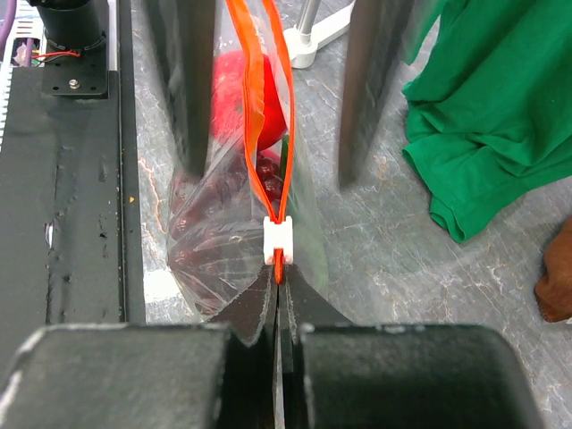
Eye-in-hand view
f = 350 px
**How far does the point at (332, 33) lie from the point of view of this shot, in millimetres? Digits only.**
561

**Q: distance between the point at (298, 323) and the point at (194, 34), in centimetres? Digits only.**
6.9

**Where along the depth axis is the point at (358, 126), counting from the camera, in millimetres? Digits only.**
80

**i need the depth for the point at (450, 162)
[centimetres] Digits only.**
46.0

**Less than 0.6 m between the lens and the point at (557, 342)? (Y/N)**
Y.

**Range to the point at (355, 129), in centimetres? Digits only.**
8.1

